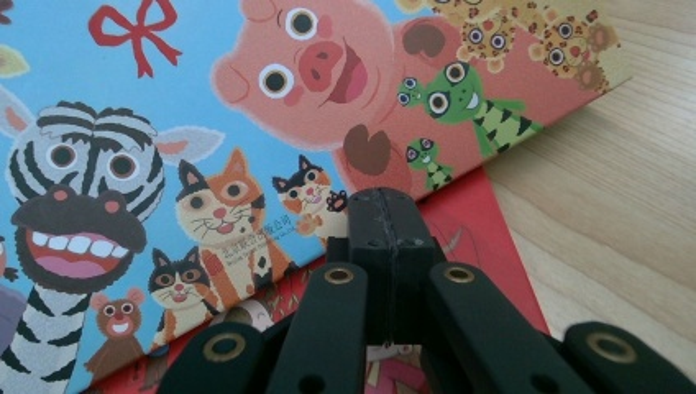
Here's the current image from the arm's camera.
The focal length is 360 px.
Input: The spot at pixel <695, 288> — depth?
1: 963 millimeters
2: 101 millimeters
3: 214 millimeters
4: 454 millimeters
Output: 2
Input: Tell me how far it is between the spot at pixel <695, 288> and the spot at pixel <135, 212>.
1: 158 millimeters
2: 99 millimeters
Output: 1
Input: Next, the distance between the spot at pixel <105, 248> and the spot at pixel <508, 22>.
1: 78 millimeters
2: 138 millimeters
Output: 2
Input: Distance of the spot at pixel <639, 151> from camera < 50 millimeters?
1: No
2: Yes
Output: 1
